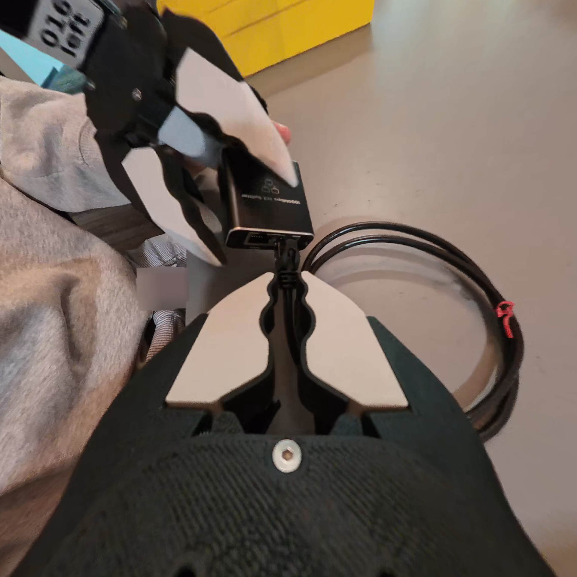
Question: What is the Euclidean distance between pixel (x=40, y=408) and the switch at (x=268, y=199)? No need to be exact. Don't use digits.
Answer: ten inches

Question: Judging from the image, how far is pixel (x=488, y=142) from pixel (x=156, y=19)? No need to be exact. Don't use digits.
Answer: eleven inches

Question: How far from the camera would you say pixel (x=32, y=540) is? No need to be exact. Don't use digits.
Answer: seven inches

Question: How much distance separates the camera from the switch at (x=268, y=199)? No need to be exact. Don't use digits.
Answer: six inches

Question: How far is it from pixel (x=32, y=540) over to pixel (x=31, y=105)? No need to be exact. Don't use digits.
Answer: sixteen inches

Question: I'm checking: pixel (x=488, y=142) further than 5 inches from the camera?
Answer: yes

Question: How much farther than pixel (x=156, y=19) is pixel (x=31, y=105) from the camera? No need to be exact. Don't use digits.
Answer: five inches

